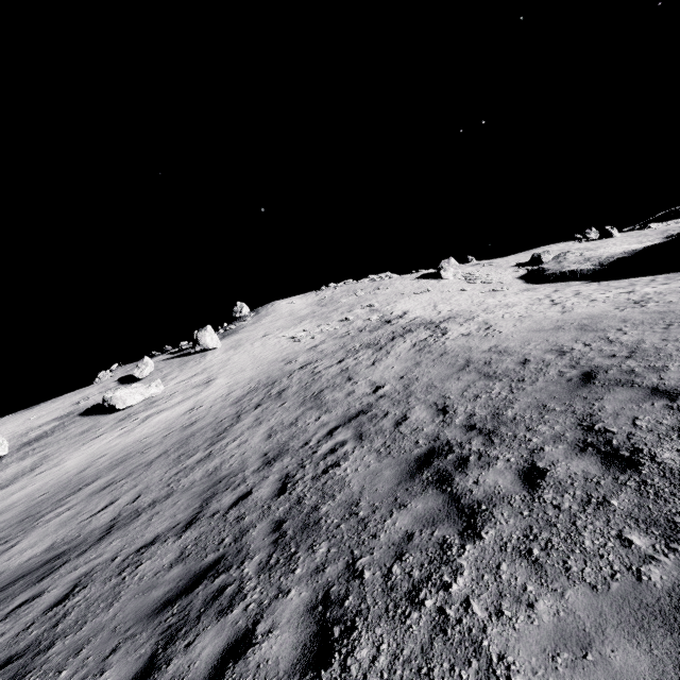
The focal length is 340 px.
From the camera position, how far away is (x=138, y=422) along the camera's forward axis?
64.1 ft

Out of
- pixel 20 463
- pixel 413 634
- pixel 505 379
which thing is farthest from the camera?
pixel 20 463

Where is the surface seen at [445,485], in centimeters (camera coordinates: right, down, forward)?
(162, 222, 520)

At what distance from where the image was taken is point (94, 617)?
5164 millimetres

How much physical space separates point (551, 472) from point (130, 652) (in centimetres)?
577

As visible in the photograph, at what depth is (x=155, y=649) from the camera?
402 centimetres

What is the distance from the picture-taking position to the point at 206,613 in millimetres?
4312

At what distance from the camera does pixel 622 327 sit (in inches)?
399

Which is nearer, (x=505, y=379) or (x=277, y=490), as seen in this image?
(x=277, y=490)

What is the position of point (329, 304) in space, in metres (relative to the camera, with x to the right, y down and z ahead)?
(-1.45, -5.12, 48.91)

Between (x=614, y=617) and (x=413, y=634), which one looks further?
(x=413, y=634)

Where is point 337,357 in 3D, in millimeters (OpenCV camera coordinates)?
(-153, 1009, 19578)

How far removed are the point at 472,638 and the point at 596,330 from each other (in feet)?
35.2

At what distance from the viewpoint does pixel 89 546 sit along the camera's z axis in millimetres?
7977

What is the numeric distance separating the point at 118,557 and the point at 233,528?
2.69 m

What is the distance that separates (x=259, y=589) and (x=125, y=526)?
6.00m

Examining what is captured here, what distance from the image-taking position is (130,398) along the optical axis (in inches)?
892

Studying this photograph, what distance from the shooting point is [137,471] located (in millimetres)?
12383

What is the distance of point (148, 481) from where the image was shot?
36.2 feet

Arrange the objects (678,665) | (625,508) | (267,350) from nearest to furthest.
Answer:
(678,665), (625,508), (267,350)

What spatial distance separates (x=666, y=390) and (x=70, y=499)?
55.2 feet

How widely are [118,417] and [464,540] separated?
2373cm

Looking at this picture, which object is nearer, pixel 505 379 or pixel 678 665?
pixel 678 665
